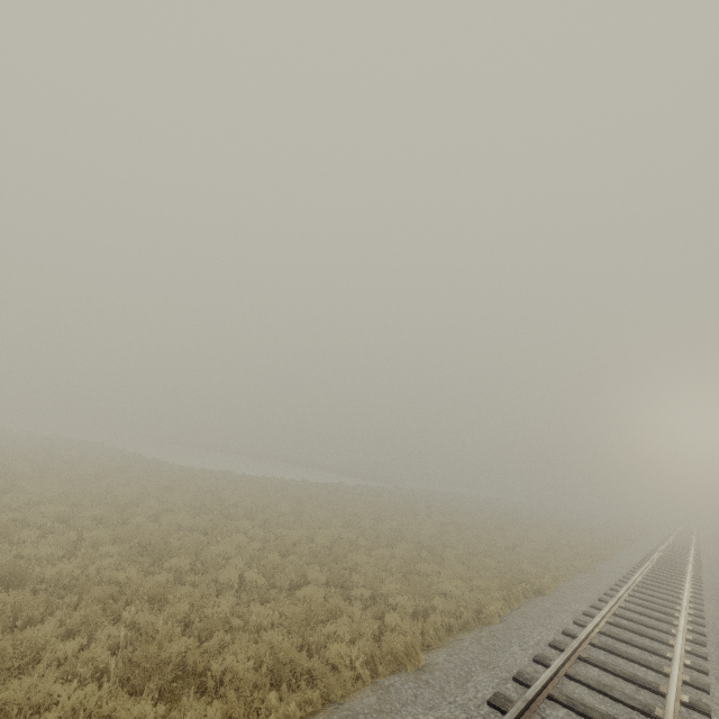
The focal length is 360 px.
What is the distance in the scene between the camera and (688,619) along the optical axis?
10844 millimetres

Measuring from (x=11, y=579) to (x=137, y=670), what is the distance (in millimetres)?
4451

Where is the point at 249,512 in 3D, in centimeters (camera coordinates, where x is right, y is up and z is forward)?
(-497, -696, 1631)

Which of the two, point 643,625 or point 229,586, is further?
point 643,625

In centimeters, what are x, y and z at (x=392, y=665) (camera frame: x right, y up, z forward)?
(62, -573, 673)

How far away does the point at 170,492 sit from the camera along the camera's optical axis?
59.7ft

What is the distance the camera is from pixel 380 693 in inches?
219

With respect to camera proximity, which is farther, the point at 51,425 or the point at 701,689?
the point at 51,425

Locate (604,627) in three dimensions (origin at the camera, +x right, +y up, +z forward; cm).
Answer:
(634, -692, 929)

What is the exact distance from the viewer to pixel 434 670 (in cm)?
639

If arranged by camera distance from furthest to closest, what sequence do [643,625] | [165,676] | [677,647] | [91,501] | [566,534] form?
[566,534] → [91,501] → [643,625] → [677,647] → [165,676]

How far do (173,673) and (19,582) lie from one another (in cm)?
443

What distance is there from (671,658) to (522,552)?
10.0 m

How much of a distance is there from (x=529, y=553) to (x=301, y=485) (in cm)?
1756

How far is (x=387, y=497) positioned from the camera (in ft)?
102

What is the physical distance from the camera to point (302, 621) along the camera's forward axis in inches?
302

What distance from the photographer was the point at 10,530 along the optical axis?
31.8 feet

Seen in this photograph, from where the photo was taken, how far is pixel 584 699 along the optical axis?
5.97 metres

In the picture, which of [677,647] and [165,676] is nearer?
[165,676]

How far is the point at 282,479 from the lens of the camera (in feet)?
110

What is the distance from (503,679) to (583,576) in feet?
39.6

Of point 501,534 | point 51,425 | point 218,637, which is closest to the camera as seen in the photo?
point 218,637
